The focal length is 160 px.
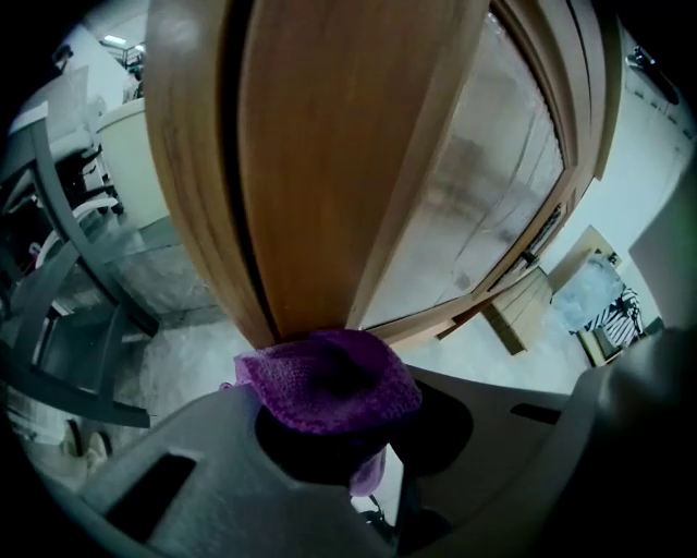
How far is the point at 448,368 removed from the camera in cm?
58.7

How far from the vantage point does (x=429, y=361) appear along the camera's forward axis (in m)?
0.600

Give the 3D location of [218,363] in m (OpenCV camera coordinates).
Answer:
(-0.443, 0.270, 0.426)

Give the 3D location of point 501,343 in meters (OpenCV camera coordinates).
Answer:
(0.832, 0.347, 0.710)

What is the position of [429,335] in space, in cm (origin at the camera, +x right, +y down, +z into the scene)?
(26.0, 18.1, 51.8)

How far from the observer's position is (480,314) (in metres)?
0.821

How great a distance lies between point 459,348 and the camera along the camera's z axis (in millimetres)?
656

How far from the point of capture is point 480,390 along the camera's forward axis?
0.182 ft

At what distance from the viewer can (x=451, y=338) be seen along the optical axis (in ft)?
2.248

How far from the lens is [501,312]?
2.371ft

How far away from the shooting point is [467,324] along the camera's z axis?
0.756 metres

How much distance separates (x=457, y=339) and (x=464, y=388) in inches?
31.52

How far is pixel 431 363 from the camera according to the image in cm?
59.6

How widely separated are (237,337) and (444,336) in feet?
2.658
